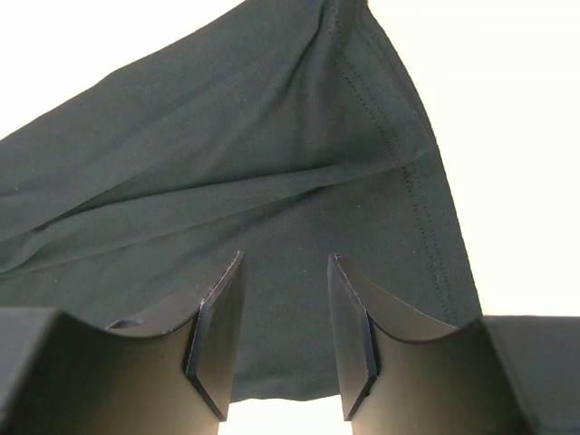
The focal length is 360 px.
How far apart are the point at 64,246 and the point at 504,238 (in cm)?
32.6

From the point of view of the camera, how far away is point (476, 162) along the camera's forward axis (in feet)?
0.622

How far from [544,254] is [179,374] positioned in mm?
199

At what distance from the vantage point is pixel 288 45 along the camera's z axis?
20.8 centimetres

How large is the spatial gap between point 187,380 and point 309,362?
0.649 ft

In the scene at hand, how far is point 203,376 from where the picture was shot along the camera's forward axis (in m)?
0.079

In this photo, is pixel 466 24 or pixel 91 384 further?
pixel 466 24

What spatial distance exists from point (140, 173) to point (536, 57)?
253 millimetres

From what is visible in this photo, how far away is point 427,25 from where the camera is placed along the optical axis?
184 millimetres

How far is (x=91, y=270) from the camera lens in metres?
0.304

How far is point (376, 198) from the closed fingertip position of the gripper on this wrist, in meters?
0.086

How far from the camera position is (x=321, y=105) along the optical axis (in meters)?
0.209

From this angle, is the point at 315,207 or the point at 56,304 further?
the point at 56,304

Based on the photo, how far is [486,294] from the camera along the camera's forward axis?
0.202 meters

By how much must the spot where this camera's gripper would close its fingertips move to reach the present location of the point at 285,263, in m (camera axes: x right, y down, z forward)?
(-0.001, 0.013, 0.090)

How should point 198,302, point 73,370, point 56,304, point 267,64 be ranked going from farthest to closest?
1. point 56,304
2. point 267,64
3. point 198,302
4. point 73,370

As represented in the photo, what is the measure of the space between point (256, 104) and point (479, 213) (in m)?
0.146

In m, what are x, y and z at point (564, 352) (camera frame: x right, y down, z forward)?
(0.025, 0.012, 0.032)

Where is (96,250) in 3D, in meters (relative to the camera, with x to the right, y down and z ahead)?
(-0.160, 0.028, 0.290)

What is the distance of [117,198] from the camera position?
0.901 feet

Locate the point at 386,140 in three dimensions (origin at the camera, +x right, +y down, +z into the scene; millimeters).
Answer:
(54, -43, 201)

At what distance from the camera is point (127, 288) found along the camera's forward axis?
0.296m

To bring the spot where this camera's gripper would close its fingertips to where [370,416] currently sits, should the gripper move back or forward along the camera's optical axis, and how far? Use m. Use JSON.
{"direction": "back", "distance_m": 0.072}

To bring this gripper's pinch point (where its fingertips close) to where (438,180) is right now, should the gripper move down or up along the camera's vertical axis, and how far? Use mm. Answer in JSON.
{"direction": "up", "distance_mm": 38}

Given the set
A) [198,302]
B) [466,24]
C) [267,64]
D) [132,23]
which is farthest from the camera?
[132,23]

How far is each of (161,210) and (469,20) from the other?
0.732 feet

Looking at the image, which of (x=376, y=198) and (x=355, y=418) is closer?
(x=355, y=418)
